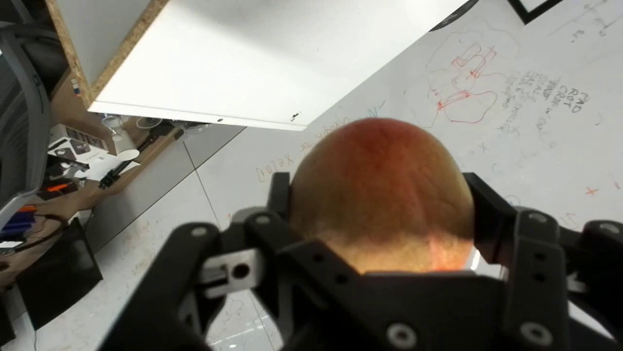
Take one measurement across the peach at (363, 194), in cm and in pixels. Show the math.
Physical size: about 7.2 cm
Edges: (291, 196), (471, 193)
Size in the image = sqrt((471 - 291)^2 + (196 - 193)^2) = 180 px
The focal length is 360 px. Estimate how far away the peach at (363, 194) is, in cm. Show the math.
Depth = focal length * physical size / size in the image = 360 * 7.2 / 180 = 14.4 cm
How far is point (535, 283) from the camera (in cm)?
8.2
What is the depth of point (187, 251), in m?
0.099
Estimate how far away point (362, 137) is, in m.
0.144
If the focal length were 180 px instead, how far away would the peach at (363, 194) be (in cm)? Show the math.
Depth = focal length * physical size / size in the image = 180 * 7.2 / 180 = 7.2 cm
